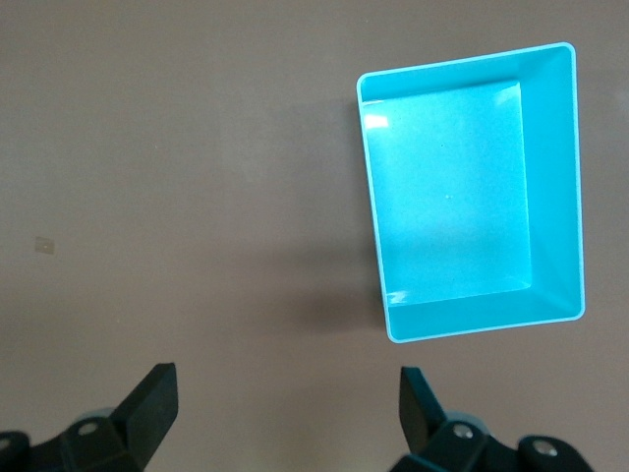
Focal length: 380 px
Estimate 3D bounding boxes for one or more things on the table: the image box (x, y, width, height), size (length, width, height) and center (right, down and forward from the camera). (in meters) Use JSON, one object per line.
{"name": "blue plastic bin", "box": [357, 43, 228, 299], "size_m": [0.323, 0.232, 0.093], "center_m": [0.195, -0.047, 0.491]}

